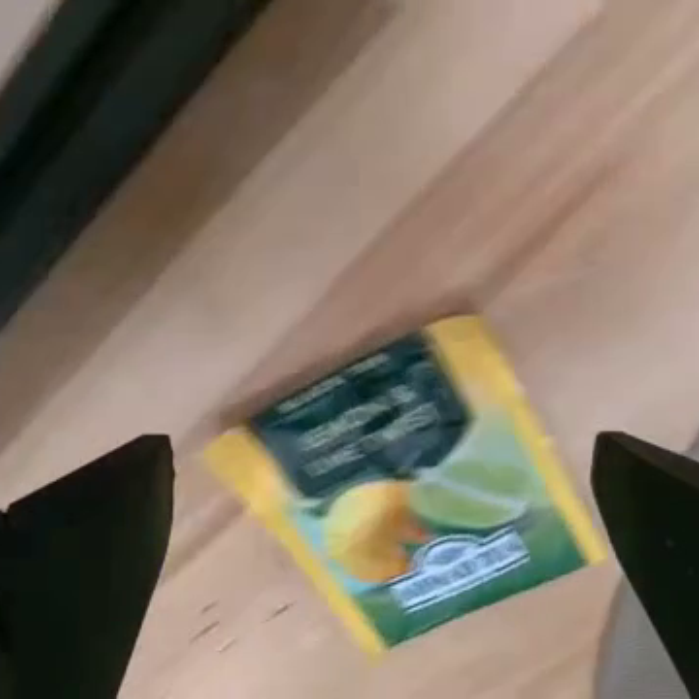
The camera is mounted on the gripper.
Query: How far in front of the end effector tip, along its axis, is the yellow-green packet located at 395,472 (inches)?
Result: 1.0 in
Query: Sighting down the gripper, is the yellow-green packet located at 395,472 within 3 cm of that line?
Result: yes
